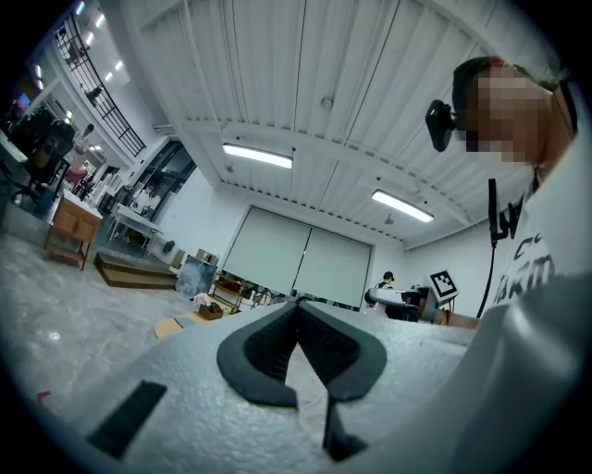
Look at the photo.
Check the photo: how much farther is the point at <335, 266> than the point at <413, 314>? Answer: 3.24 meters
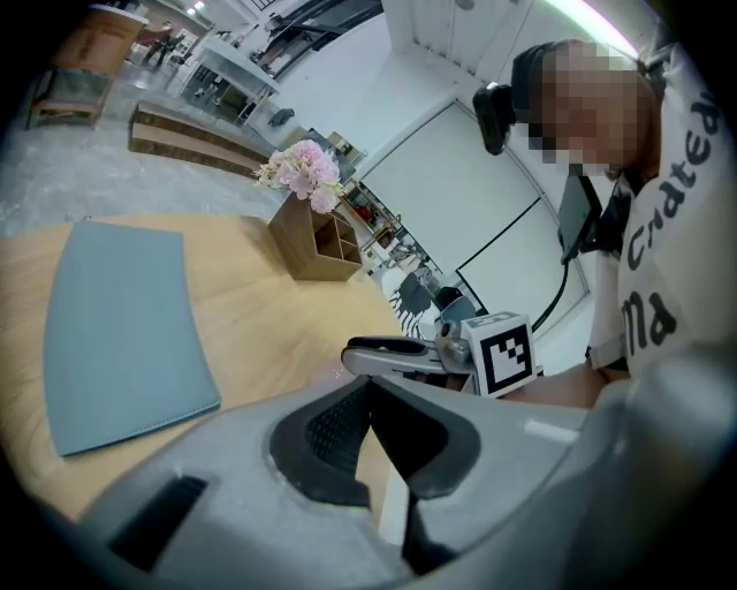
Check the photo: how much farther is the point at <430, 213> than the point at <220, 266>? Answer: 1.87 meters
